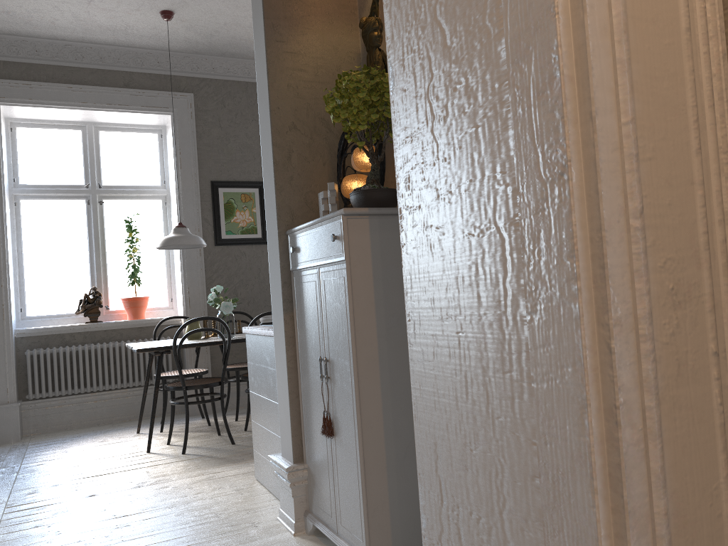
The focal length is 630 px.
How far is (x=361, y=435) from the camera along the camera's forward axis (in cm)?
214

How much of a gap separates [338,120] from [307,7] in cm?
88

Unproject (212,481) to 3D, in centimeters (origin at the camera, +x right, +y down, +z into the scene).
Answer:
(-100, 117, 354)

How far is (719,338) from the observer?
0.67m

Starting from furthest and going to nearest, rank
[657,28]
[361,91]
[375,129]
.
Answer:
[375,129], [361,91], [657,28]

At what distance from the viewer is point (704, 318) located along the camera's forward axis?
657 mm

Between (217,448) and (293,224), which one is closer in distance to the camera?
(293,224)

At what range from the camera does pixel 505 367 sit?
2.40ft

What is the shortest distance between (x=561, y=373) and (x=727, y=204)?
0.26 metres

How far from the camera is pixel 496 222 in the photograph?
28.8 inches

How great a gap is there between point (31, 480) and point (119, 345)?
6.24ft

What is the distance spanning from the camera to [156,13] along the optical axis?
16.2 ft

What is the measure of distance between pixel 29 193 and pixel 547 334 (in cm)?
603

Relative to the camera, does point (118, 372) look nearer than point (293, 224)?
No

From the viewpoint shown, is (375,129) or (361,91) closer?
(361,91)

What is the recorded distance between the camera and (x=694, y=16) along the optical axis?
68cm

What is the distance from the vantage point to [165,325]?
589 centimetres

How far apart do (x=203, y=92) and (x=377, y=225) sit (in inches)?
173

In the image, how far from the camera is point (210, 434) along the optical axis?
483 centimetres

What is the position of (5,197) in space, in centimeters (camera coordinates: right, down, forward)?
(-318, -62, 519)

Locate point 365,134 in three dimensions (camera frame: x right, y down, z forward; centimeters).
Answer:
(-10, -54, 243)

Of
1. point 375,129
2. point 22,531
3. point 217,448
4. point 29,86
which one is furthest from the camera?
point 29,86

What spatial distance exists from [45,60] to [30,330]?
230 centimetres
